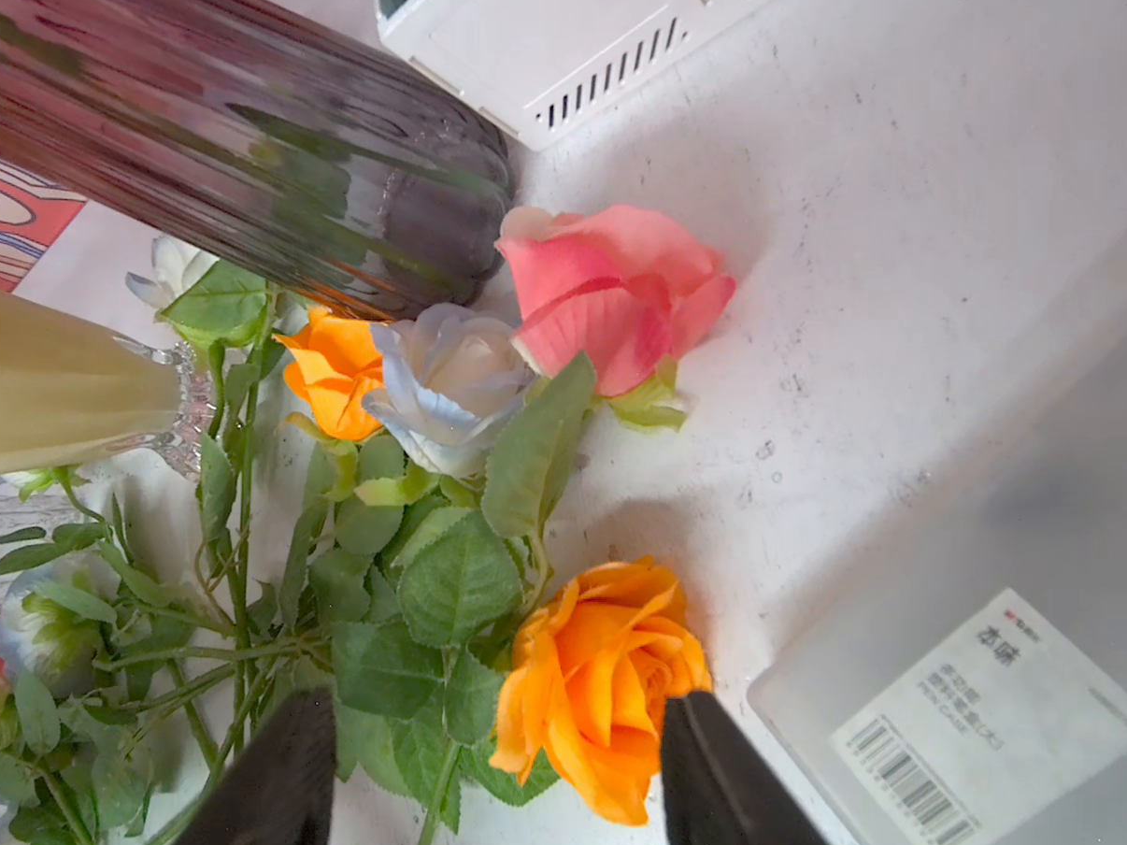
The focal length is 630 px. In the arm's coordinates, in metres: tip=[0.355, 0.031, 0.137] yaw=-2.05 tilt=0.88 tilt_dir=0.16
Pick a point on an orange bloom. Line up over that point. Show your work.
Orange bloom: at (605, 650)
Where the gripper would land: (753, 614)
Error right in the image: about -0.029 m
Error up in the image: about -0.006 m
Image right, in the arm's axes = (cos(yaw), sin(yaw)) = (cos(-2.05), sin(-2.05)) = (-0.461, -0.887)
Image up, in the arm's axes = (-sin(yaw), cos(yaw)) = (0.887, -0.461)
Move = error right * image right + error up * image up = -0.029 * (-0.461, -0.887) + (-0.006) * (0.887, -0.461) = (0.008, 0.028) m
Target = tip + move = (0.355, 0.031) + (0.008, 0.028) = (0.363, 0.059) m
Distance to move = sqrt(0.008^2 + 0.028^2) = 0.029 m
Lined up to begin with (within 0.02 m)? 0.029 >= 0.02, so no
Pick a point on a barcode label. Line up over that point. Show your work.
Barcode label: at (878, 748)
Where the gripper would land: (753, 614)
Error right in the image: about 0.034 m
Error up in the image: about -0.023 m
Image right, in the arm's axes = (cos(yaw), sin(yaw)) = (cos(-2.05), sin(-2.05)) = (-0.461, -0.887)
Image up, in the arm's axes = (-sin(yaw), cos(yaw)) = (0.887, -0.461)
Move = error right * image right + error up * image up = 0.034 * (-0.461, -0.887) + (-0.023) * (0.887, -0.461) = (-0.036, -0.020) m
Target = tip + move = (0.355, 0.031) + (-0.036, -0.020) = (0.319, 0.011) m
Distance to move = sqrt((-0.036)^2 + (-0.020)^2) = 0.041 m
Lined up to begin with (within 0.02 m)? 0.041 >= 0.02, so no
